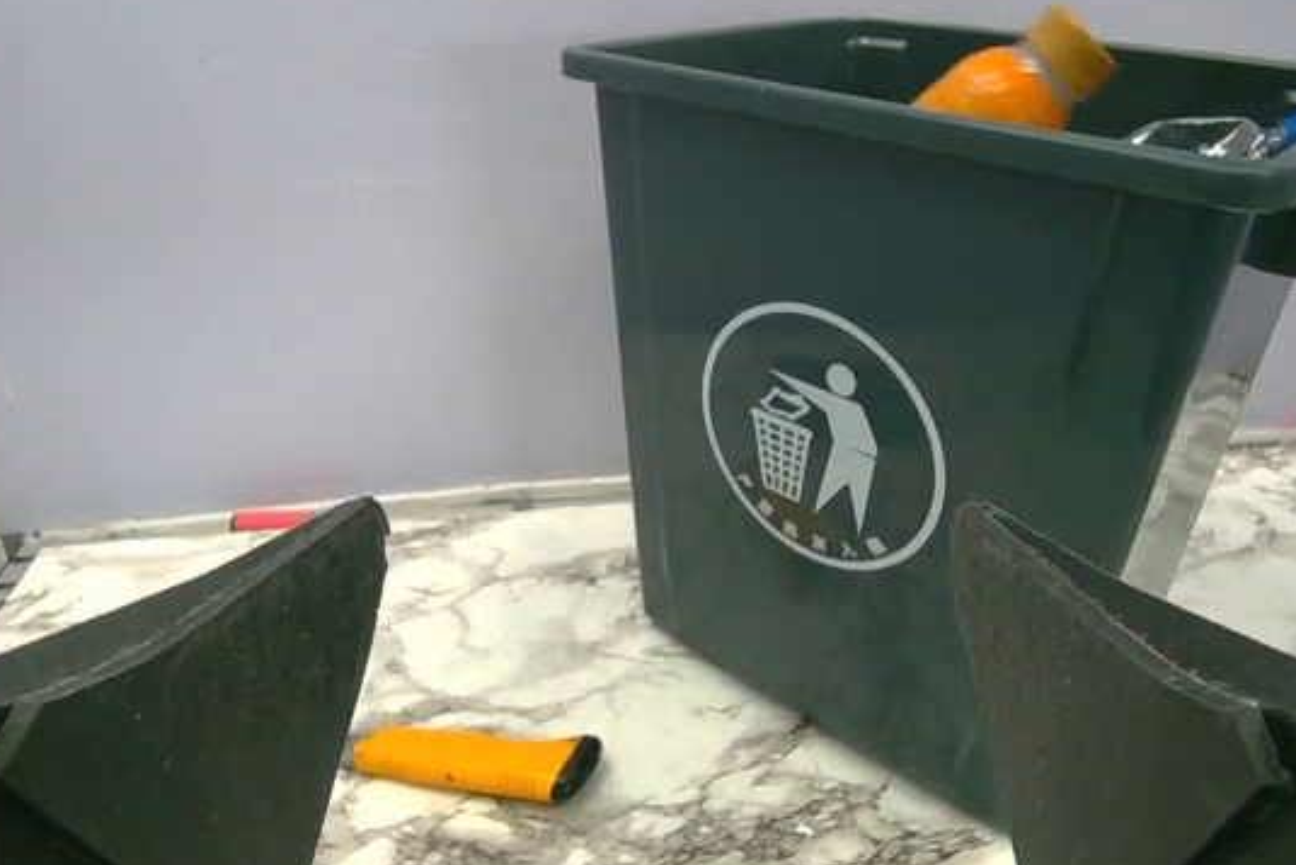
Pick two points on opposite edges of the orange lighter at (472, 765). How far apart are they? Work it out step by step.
True size ≈ 3.1 cm
Opposite edges: (471, 792), (475, 729)
Size in the image = √((475 - 471)² + (792 - 729)²) = 63 px
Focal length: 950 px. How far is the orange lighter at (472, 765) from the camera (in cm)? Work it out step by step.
Depth = focal length × true size / size in the image = 950 × 3.1 / 63 = 46.7 cm
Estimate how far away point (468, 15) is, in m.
0.594
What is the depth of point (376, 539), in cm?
14.7
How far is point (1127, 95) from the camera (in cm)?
52.3
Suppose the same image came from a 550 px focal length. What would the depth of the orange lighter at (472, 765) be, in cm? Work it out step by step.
Depth = focal length × true size / size in the image = 550 × 3.1 / 63 = 27.1 cm
